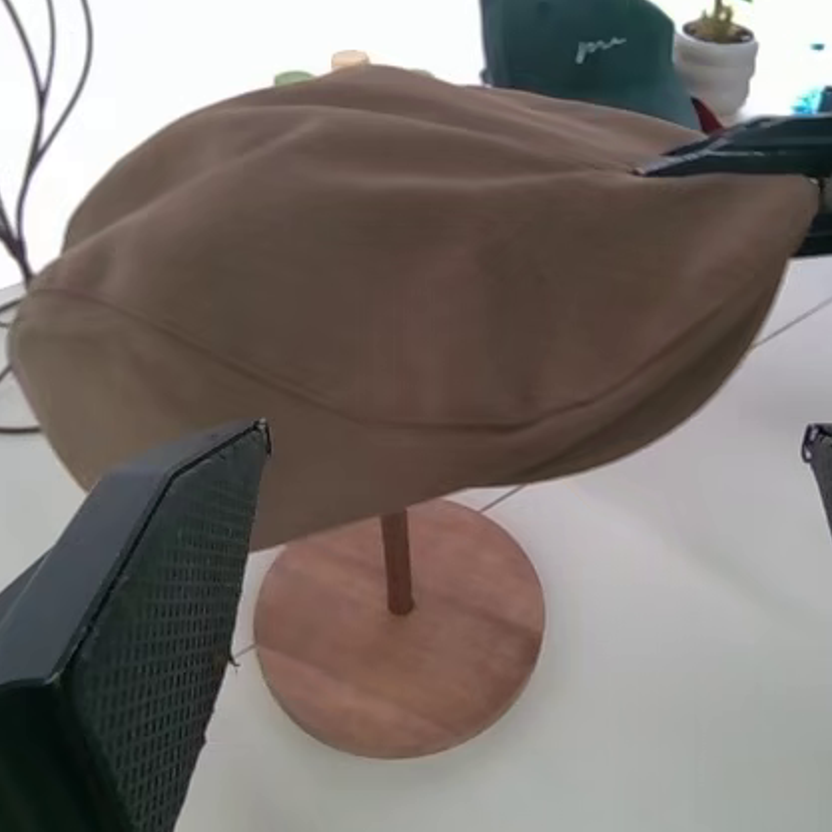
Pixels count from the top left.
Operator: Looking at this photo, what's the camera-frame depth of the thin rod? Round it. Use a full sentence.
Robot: The thin rod sits 36 centimeters from the camera.
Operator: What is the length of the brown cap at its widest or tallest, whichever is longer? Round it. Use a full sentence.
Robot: Lengthwise, the brown cap comes in at around 21 centimeters.
